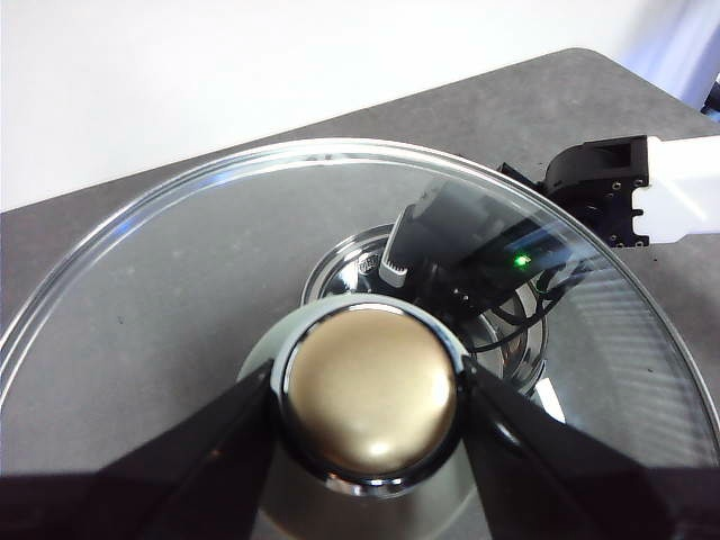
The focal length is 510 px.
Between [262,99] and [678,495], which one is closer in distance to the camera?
[678,495]

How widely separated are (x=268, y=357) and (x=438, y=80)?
3.245 feet

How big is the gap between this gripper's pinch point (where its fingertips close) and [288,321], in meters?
0.025

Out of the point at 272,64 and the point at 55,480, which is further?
the point at 272,64

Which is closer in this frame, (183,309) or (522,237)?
(522,237)

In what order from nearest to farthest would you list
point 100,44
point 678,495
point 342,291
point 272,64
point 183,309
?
point 678,495, point 342,291, point 183,309, point 100,44, point 272,64

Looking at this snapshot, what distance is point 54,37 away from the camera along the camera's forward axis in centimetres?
62.7

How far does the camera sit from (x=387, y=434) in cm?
10.2

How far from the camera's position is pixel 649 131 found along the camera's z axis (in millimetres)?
942

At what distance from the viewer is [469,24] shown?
3.151 ft

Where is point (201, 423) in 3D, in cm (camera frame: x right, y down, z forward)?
(-3.0, 2.8, 9.4)

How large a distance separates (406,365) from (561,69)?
45.50 inches

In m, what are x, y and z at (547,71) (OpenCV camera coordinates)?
(0.378, -0.422, 1.086)

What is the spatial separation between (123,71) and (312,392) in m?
0.738

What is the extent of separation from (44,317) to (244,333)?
0.403 metres

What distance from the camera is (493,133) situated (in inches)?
36.57

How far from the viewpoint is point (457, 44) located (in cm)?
98.1

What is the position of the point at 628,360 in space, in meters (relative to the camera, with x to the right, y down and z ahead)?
(0.297, 0.103, 0.587)

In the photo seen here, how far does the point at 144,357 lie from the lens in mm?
569

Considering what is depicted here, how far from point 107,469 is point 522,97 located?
1.068 metres

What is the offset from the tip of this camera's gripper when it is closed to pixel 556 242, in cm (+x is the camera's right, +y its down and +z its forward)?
(9.4, -4.1, 12.4)

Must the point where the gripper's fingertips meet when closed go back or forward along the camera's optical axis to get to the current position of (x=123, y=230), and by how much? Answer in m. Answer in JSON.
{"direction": "forward", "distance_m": 0.079}

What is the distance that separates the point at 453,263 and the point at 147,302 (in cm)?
42.9

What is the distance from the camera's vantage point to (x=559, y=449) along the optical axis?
8.4 centimetres

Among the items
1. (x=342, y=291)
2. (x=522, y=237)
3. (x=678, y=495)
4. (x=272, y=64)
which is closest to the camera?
(x=678, y=495)

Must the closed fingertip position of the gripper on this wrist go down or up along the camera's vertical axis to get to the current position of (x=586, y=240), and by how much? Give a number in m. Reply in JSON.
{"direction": "up", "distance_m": 0.041}

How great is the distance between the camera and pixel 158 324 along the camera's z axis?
1.961 feet
